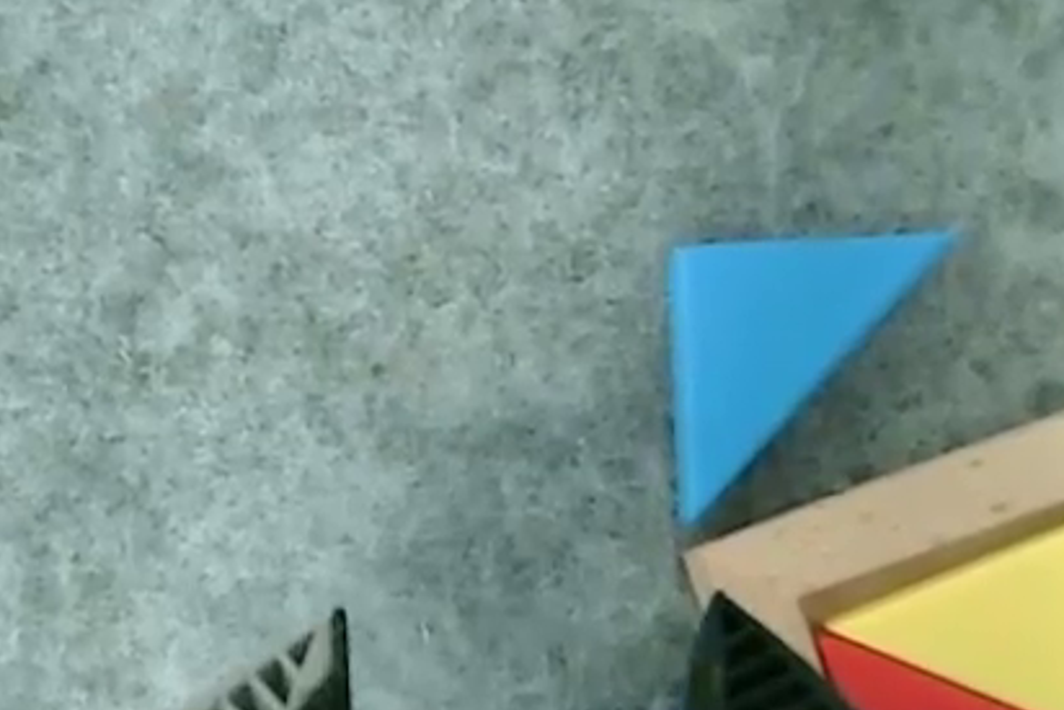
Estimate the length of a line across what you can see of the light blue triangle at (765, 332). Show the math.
True size ~ 2.5 cm
Edge pixels: (674, 249), (821, 383)
Size in the image = sqrt((821 - 674)**2 + (383 - 249)**2) = 199 px
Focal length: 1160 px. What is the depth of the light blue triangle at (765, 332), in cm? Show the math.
Depth = focal length * true size / size in the image = 1160 * 2.5 / 199 = 14.6 cm
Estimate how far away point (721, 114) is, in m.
0.158
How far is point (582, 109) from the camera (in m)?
0.159
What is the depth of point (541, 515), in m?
0.158
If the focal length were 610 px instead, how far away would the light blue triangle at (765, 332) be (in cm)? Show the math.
Depth = focal length * true size / size in the image = 610 * 2.5 / 199 = 7.7 cm
